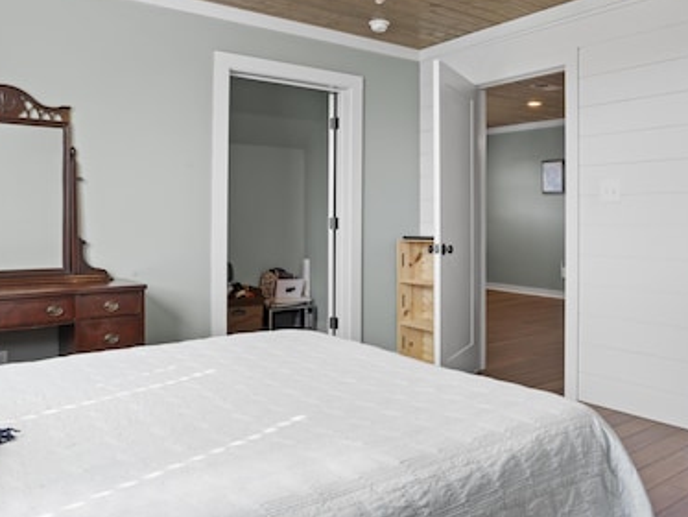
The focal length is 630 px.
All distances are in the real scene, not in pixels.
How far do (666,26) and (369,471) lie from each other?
321 cm

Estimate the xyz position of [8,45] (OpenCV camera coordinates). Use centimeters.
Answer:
(-175, -113, 346)

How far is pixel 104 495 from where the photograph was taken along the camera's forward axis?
109 centimetres

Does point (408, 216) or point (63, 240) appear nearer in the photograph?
point (63, 240)

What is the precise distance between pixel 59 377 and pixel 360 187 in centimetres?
309

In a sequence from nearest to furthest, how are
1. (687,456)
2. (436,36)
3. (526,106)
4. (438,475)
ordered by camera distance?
(438,475) < (687,456) < (436,36) < (526,106)

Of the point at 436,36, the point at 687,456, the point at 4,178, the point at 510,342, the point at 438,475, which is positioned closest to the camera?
the point at 438,475

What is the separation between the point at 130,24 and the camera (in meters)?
3.78

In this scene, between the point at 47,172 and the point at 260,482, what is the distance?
3000mm

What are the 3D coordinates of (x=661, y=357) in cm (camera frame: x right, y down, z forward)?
(178, 55, 338)

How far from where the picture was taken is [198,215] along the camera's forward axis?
4.06 m

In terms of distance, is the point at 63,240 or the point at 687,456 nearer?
the point at 687,456

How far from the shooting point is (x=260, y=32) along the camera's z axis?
423 centimetres

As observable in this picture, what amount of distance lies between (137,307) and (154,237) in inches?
23.8

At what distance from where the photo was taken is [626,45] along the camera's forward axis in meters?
3.47

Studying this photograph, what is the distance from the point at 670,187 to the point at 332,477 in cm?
292

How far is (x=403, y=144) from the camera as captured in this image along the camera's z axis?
495 centimetres

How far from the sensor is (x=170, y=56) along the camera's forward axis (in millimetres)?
3913

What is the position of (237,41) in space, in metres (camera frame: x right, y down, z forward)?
(-0.69, -1.43, 4.15)

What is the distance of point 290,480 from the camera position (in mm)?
1122

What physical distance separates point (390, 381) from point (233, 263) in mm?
4060

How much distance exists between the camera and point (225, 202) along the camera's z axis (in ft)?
13.5

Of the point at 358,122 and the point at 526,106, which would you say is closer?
the point at 358,122
